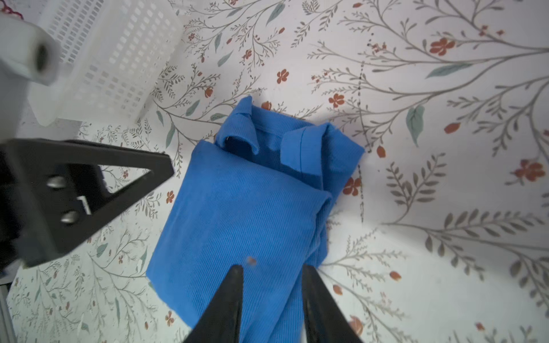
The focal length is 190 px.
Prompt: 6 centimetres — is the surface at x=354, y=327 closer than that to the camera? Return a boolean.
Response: False

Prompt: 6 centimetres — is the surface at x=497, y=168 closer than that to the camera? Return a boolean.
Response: False

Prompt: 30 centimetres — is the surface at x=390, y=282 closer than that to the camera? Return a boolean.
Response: True

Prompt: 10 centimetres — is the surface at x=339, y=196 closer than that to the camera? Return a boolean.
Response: False

